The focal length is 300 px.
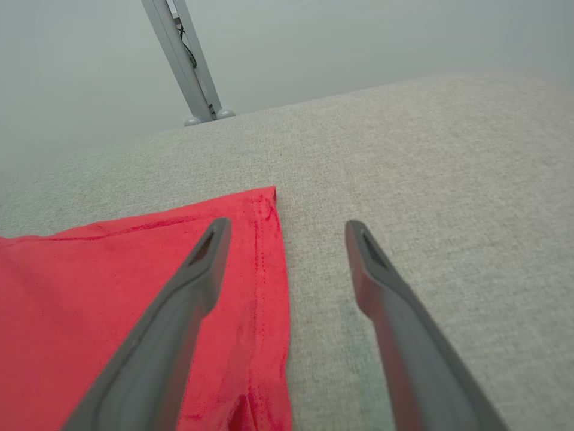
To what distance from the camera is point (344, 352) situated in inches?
5.04

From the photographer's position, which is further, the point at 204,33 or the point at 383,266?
the point at 204,33

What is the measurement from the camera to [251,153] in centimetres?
25.1

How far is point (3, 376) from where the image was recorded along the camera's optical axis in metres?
0.143

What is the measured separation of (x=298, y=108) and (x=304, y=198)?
152mm

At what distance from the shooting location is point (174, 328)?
0.070 m

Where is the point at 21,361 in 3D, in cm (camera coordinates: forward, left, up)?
(14.7, 13.7, -7.5)

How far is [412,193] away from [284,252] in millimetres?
90

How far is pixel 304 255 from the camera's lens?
16.5cm

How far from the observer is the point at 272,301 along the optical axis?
14.5 centimetres

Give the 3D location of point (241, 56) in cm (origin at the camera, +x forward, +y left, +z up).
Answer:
(54.3, 8.5, 29.8)

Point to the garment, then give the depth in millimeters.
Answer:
(60,310), 163 millimeters

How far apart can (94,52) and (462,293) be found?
0.660 metres

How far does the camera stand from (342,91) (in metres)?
0.595

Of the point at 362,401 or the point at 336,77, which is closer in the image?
the point at 362,401

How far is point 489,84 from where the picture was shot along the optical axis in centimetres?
27.9

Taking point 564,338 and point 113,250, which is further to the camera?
point 113,250

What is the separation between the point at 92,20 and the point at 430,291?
64.0cm
